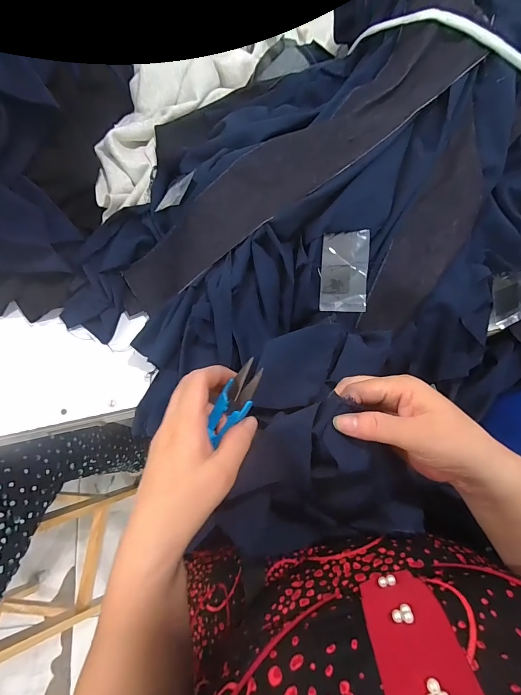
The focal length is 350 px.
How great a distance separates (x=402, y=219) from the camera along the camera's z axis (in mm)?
392

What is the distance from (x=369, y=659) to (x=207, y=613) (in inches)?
10.23

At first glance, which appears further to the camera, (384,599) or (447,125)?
(447,125)

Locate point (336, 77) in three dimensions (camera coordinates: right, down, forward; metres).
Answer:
(0.102, -0.365, 0.468)

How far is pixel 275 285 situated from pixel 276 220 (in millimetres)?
76

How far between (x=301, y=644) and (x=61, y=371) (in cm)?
45.2

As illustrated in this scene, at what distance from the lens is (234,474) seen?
242 millimetres

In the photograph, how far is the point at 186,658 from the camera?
279mm

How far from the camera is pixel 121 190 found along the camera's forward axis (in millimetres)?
546

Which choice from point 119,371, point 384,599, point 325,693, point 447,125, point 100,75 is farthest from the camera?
point 100,75

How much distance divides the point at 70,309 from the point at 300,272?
1.168 feet

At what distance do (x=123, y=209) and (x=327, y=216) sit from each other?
0.325 m

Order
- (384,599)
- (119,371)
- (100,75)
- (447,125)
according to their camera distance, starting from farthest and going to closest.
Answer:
(100,75), (119,371), (447,125), (384,599)

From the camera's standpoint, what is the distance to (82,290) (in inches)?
20.58

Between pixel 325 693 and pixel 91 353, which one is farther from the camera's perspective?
pixel 91 353

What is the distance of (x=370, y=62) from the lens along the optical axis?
0.423 m

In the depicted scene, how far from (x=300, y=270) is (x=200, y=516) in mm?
284

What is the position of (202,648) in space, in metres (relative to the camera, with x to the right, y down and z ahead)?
(-0.061, 0.317, 0.365)

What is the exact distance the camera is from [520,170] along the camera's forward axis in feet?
1.325

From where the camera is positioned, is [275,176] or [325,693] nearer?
[325,693]

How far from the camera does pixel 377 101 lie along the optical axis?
1.219 ft

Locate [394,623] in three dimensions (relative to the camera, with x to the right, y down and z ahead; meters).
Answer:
(0.076, 0.157, 0.198)

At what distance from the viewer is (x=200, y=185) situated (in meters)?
0.449
